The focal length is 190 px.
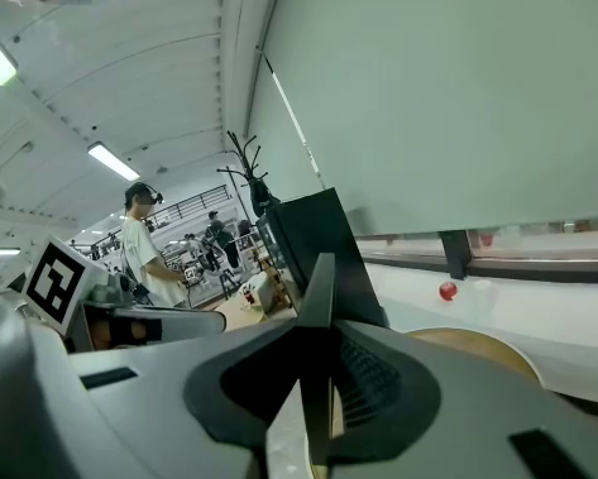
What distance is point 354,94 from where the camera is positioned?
78.6 cm

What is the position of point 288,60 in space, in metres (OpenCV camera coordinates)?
(-0.111, -1.318, 1.090)

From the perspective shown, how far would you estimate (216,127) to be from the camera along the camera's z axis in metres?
2.810

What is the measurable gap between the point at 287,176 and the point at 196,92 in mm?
1628

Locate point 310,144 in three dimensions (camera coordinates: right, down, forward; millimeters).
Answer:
(77, -727, 1366)

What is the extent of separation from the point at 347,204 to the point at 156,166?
11.496 ft

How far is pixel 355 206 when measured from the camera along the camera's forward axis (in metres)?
1.208

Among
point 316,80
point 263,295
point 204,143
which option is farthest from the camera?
point 204,143

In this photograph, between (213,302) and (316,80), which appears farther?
(213,302)

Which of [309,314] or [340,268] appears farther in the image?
[340,268]

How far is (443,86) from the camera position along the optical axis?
43.0 cm

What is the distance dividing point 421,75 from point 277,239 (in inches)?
35.74

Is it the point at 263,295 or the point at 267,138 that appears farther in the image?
the point at 263,295

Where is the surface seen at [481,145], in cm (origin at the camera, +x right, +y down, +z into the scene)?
(58.6, -30.2, 41.9)

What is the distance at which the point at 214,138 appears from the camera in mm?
3100

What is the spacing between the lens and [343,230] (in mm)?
992

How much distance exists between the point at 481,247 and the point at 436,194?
0.400m

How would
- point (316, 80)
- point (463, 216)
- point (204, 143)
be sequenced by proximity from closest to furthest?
point (463, 216), point (316, 80), point (204, 143)

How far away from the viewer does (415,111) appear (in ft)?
1.877

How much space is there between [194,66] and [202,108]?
75.8 centimetres

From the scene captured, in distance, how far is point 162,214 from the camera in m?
5.705

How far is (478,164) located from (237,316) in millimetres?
1730

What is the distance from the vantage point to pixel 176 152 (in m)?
2.901
